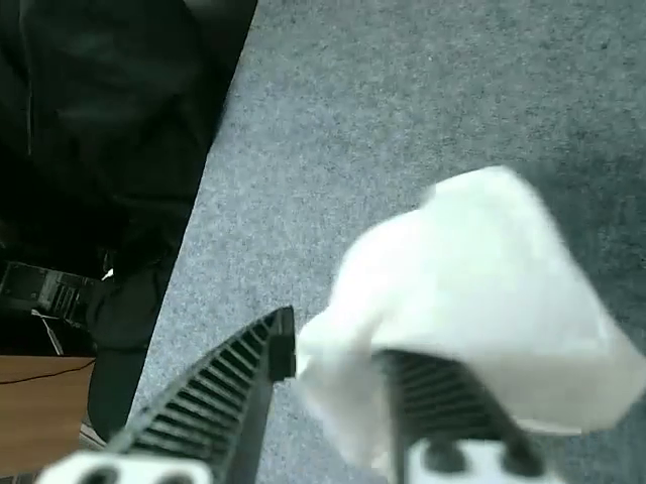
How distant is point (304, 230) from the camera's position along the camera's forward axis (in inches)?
15.31

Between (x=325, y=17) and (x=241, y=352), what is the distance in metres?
0.40

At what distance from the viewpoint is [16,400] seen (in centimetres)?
119.9

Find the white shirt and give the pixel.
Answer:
[475,303]

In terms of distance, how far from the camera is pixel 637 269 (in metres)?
0.28

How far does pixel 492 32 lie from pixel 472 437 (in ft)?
1.16

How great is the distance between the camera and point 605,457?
0.856 feet

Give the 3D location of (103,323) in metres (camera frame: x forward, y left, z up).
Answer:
(0.921, 0.438, -0.161)

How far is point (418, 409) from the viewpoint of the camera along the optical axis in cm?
9.2

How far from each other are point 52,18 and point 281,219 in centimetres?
30.0

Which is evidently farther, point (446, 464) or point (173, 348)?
point (173, 348)

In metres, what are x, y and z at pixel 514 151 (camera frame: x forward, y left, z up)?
(0.325, -0.137, 0.065)

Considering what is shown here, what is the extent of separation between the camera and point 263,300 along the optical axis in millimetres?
390

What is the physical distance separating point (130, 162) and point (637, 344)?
1.688ft

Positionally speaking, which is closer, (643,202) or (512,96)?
(643,202)

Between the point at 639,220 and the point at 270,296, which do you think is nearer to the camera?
the point at 639,220

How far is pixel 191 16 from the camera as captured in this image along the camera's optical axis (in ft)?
1.62

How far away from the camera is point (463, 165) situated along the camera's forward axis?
1.114ft
